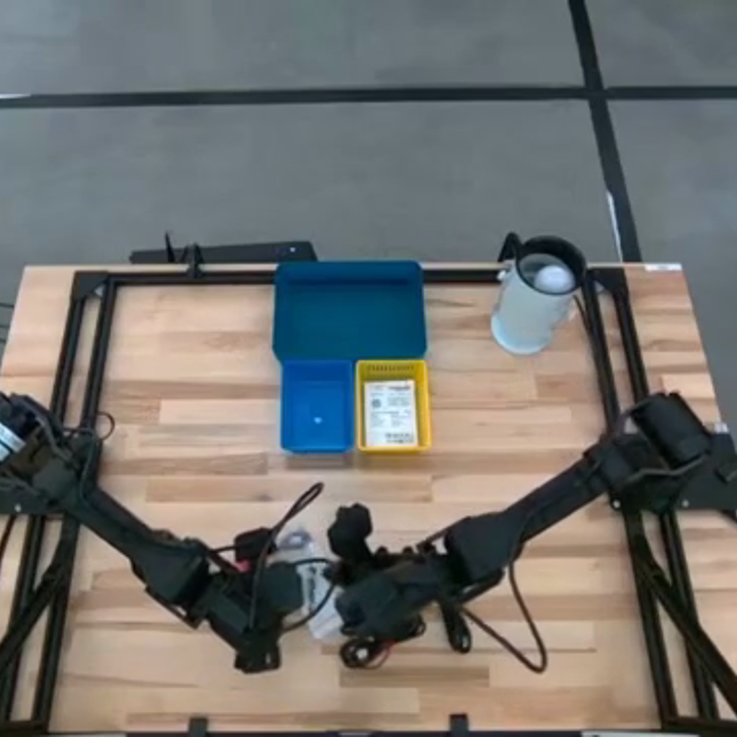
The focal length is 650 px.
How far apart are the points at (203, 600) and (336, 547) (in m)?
0.170
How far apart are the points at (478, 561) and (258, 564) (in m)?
0.333
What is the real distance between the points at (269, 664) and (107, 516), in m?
0.304
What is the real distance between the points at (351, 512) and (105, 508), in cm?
29.9
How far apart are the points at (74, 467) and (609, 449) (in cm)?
53.9
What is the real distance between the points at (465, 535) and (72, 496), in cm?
42.1
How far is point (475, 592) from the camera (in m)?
0.719
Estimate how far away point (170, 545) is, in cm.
73.1
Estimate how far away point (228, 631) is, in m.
0.740
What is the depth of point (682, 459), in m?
0.668
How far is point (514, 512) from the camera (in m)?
0.706
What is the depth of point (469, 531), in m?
0.728
